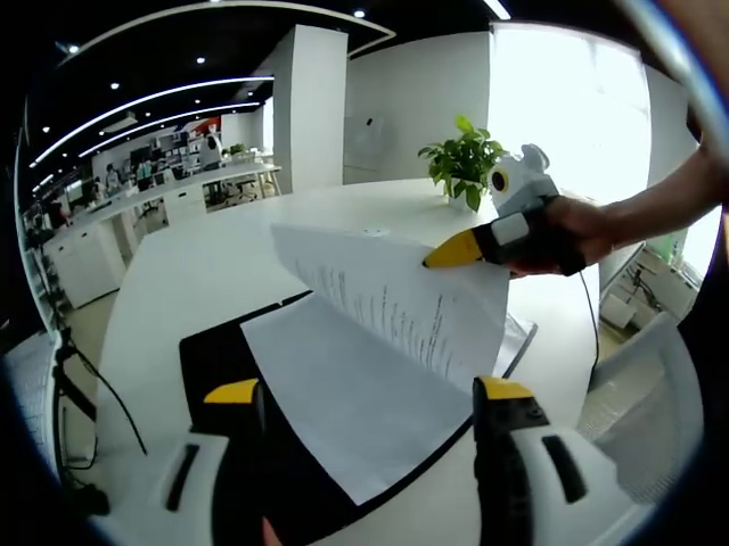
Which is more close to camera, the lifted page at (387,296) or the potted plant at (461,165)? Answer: The lifted page.
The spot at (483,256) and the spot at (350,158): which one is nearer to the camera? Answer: The spot at (483,256).
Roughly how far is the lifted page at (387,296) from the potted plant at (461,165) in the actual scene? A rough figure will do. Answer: About 75 cm.
